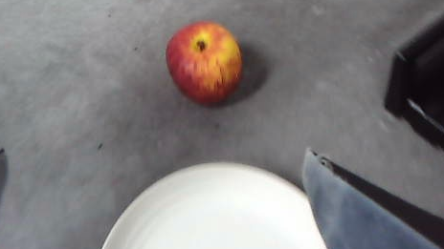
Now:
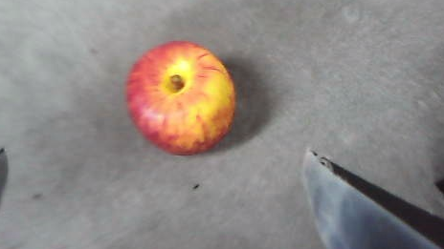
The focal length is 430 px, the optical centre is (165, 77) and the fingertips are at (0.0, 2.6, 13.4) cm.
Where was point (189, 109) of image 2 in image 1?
[211, 57]
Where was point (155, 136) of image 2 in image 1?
[189, 79]
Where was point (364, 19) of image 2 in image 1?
[327, 12]
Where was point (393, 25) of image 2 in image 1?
[347, 13]
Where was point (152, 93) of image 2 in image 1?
[185, 52]
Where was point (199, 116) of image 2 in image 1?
[218, 62]
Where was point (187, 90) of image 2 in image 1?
[208, 49]
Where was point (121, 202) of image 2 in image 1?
[163, 142]
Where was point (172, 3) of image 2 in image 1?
[191, 13]
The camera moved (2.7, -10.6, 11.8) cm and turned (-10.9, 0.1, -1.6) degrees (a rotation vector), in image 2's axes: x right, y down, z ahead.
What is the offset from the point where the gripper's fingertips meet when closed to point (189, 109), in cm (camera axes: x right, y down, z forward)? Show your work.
Same point in image 1: (211, 57)
Lens distortion: small
With the camera's turn undone = (211, 57) rotated by (10.9, -0.1, 1.6) degrees = (213, -25)
Disparity in y = -25 - 109 = -134 px
Pixels from centre = -25 - 77 = -102 px
Depth = (focal length * move down - pixels from centre * move ahead) / disparity = (430 * (-10.6) - (-102) * 11.8) / (-134) = (-4558 - (-1203.6)) / (-134) = -3354.4 / (-134) = 25.0 cm
Right of the camera = (x - centre x) * depth / focal length = (189 - 165) * 25.0 / 430 = 1.4 cm
Down from the camera = (y - centre y) * depth / focal length = (109 - 77) * 25.0 / 430 = 1.9 cm
Offset = (right, down, depth) - fingertips = (1.4, 1.9, 25.0) - (0.0, 2.6, 13.4) = (1.4, -0.7, 11.6) cm
If I closed now, would that point be between the fingertips? no
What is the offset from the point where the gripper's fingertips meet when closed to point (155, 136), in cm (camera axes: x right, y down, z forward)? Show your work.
Same point in image 1: (189, 79)
Lens distortion: small
With the camera's turn undone = (189, 79) rotated by (10.9, -0.1, 1.6) degrees = (190, -3)
Disparity in y = -3 - 136 = -139 px
Pixels from centre = -3 - 77 = -80 px
Depth = (focal length * move down - pixels from centre * move ahead) / disparity = (430 * (-10.6) - (-80) * 11.8) / (-139) = (-4558 - (-944)) / (-139) = -3614 / (-139) = 26.0 cm
Right of the camera = (x - centre x) * depth / focal length = (155 - 165) * 26.0 / 430 = -0.6 cm
Down from the camera = (y - centre y) * depth / focal length = (136 - 77) * 26.0 / 430 = 3.6 cm
Offset = (right, down, depth) - fingertips = (-0.6, 3.6, 26.0) - (0.0, 2.6, 13.4) = (-0.6, 1.0, 12.6) cm
If I closed now, would that point be between the fingertips? no
